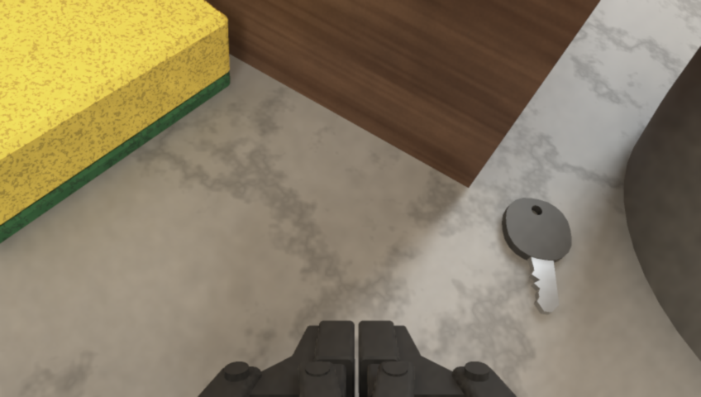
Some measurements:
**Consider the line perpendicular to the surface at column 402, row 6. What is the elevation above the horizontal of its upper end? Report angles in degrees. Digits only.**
0

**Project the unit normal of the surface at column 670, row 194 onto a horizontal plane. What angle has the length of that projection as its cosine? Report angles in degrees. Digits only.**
9

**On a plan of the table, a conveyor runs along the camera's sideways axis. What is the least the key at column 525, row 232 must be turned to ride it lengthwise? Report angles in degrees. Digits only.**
84

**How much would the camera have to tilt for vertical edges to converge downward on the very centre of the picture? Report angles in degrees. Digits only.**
33

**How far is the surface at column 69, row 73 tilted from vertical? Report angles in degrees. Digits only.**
90

